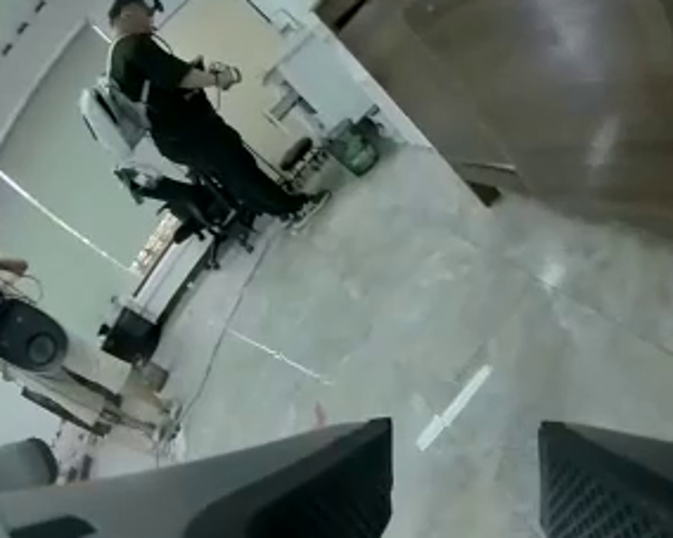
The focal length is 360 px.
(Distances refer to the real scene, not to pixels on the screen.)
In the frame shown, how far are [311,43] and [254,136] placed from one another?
1491 millimetres

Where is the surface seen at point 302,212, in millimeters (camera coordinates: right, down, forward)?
(-223, -357, 2322)

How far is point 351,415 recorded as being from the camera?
1022 mm

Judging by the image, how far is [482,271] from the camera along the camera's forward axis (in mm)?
930

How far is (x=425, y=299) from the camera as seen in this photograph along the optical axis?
1054 millimetres

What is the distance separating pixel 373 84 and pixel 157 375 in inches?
106.30

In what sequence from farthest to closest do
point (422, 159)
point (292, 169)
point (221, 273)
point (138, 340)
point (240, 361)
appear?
point (138, 340) > point (221, 273) > point (292, 169) > point (240, 361) > point (422, 159)

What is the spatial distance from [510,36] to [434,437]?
79.7 centimetres

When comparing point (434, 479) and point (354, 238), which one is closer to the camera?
point (434, 479)

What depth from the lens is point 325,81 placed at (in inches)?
79.31

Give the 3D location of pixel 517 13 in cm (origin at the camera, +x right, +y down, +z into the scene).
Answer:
(19.0, -30.3, 32.1)

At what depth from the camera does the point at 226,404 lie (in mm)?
1749

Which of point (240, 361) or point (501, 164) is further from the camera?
point (240, 361)

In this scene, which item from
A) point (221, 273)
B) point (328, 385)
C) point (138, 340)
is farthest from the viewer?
point (138, 340)

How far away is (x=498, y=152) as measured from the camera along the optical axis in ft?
2.31

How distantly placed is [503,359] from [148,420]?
2.38 m

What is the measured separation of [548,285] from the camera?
72.9cm

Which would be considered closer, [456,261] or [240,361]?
[456,261]

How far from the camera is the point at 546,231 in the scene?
820 mm

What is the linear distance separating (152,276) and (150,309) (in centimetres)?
38.7

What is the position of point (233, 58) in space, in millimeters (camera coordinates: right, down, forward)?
(-1010, -1835, 3035)

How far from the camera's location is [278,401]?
1.38 meters

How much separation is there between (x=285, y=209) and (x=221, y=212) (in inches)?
34.43
